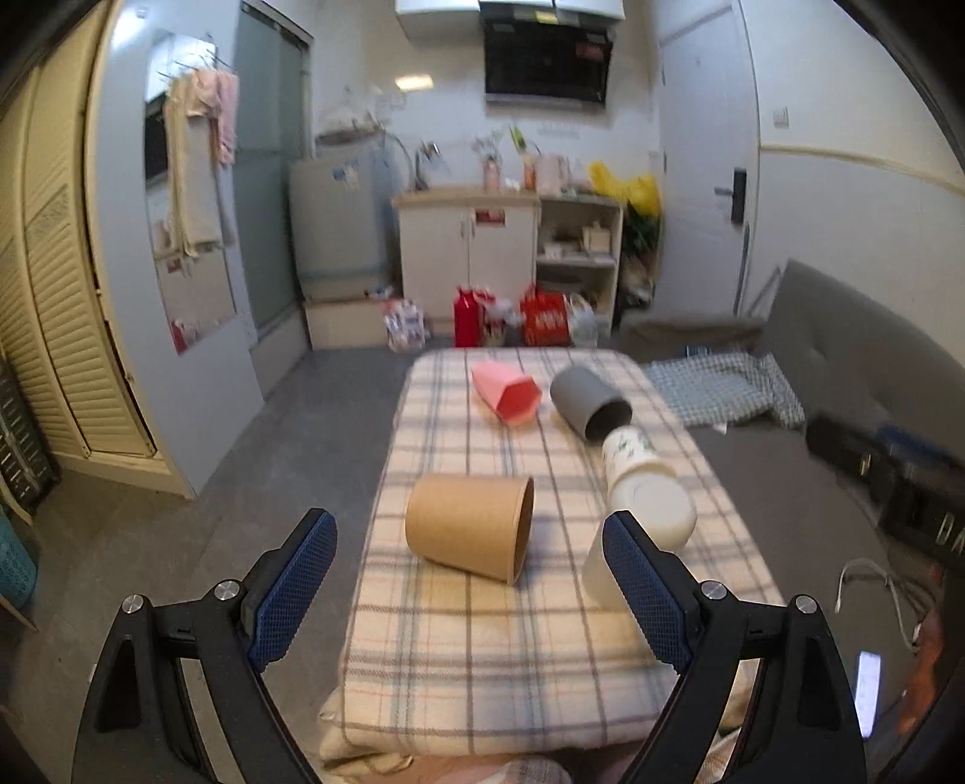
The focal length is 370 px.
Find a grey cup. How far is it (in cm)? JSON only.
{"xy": [588, 395], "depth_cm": 42.5}
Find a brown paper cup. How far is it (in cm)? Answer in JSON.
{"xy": [470, 523], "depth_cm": 26.2}
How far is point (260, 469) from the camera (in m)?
1.161
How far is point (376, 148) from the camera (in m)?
1.529
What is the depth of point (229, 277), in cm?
119.1
